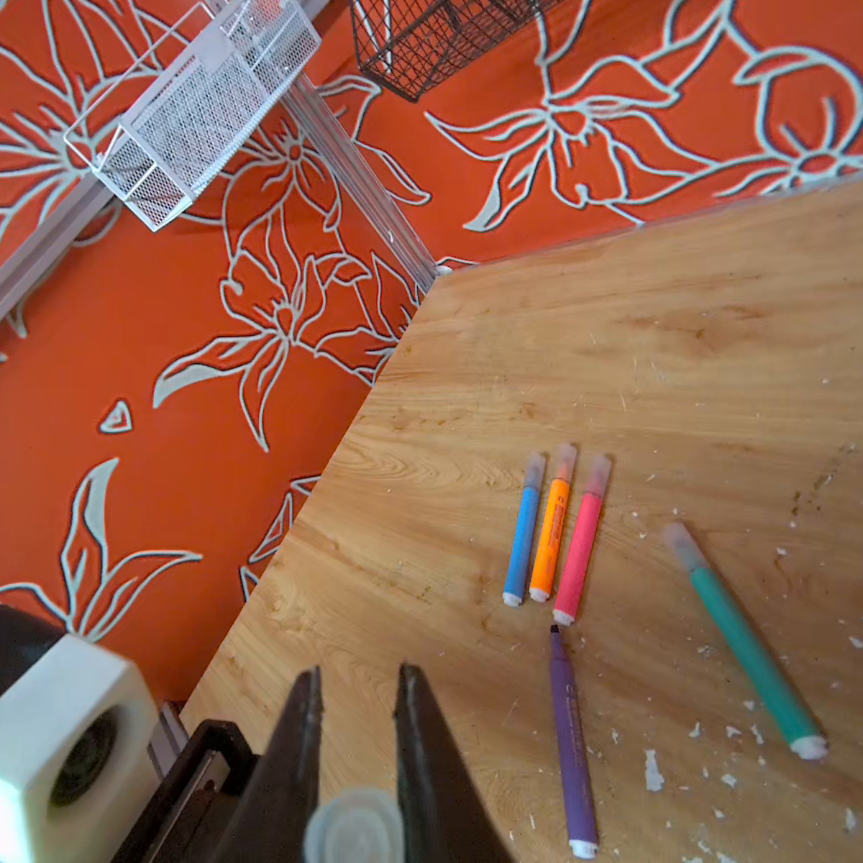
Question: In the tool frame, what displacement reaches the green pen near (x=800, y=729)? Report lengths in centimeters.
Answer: 22.5 right, 15.4 down, 8.7 forward

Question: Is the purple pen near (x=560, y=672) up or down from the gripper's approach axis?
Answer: down

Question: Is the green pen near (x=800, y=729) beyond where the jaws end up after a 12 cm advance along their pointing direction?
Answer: No.

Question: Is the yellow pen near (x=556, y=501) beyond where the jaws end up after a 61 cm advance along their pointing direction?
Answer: No.

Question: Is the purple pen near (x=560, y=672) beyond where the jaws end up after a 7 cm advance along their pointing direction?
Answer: Yes.

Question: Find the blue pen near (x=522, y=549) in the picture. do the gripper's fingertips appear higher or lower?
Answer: Lower.

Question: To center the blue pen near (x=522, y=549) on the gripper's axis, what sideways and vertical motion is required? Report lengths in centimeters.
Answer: 14.0 right, 18.8 down

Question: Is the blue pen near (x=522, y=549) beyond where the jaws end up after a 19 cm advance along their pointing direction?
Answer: Yes.

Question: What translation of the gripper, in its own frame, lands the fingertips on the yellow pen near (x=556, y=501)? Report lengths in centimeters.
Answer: 17.0 right, 15.6 down, 27.2 forward

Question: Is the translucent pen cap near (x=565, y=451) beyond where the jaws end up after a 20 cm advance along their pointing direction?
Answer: Yes.

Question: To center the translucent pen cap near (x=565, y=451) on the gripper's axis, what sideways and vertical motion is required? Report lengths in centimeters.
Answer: 19.0 right, 13.4 down

